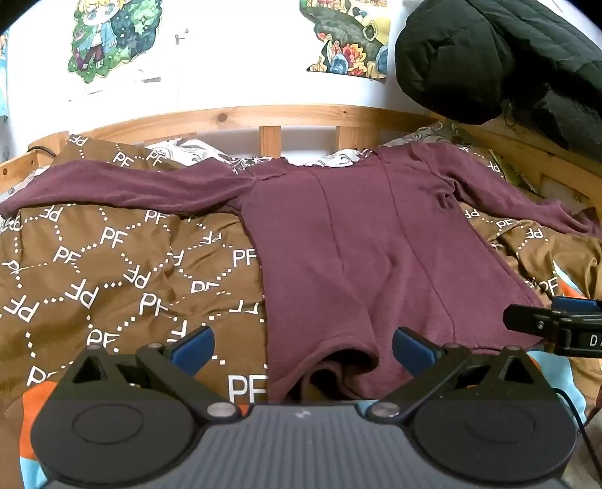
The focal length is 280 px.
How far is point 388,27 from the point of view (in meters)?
0.55

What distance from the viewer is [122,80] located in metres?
0.44

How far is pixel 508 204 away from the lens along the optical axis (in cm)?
38.5

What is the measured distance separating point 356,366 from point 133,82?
0.71m

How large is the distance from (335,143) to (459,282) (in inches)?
18.68

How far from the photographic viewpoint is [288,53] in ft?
1.78

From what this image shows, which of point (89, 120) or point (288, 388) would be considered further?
point (89, 120)

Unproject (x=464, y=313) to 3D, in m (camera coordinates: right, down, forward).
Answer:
(0.181, 0.060, 0.275)

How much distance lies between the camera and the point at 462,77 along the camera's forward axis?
0.37m

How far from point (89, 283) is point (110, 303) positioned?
0.03m

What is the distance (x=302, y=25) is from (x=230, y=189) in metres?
0.49

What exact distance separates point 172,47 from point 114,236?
489 millimetres

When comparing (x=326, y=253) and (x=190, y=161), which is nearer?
(x=326, y=253)

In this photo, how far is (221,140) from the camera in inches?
22.39

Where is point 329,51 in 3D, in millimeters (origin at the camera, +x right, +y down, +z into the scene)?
(64, -535, 566)

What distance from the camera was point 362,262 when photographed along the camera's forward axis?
1.169ft

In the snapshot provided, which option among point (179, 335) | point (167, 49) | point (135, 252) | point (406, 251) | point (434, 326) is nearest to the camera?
point (179, 335)

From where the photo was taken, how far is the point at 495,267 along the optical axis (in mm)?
321

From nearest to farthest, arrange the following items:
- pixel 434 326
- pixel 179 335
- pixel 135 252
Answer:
pixel 179 335 → pixel 434 326 → pixel 135 252

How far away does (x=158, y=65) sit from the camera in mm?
460

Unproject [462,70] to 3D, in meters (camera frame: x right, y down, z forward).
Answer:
(0.285, -0.345, 0.356)

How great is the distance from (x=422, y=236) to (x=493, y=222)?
0.484ft
